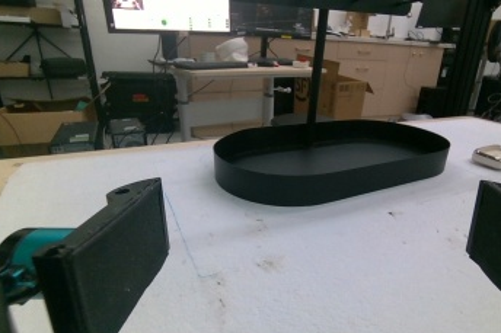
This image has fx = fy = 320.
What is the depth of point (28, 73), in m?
2.366
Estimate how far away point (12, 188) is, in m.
0.294
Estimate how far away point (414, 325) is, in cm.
16.8
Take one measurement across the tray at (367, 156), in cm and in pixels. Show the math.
True size ≈ 25.2 cm
Edge pixels: (216, 172), (447, 152)
Size in the image = √((447 − 216)² + (172 − 152)²) = 232 px
